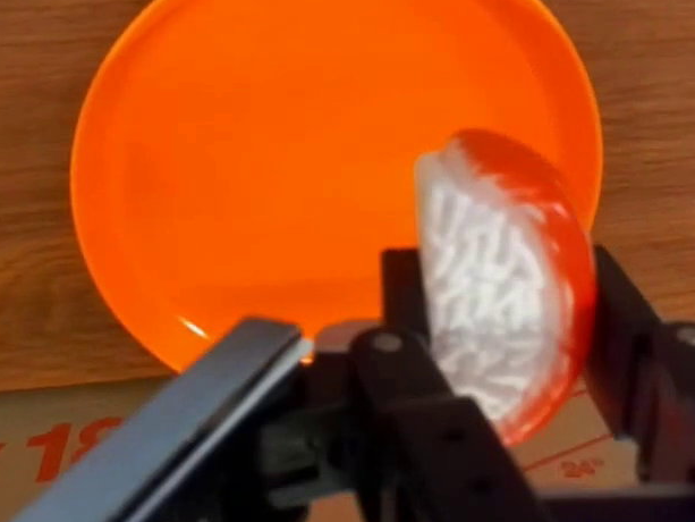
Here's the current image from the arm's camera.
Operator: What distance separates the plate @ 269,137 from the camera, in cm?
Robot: About 29.9 cm.
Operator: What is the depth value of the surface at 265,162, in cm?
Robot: About 30.3 cm.
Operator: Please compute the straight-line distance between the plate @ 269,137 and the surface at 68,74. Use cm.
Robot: About 7.1 cm.
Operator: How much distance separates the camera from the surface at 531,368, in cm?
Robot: About 14.8 cm.
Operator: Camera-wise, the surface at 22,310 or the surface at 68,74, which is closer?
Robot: The surface at 68,74.
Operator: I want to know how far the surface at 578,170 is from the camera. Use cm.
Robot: About 30.1 cm.
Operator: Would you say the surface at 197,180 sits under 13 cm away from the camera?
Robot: No.
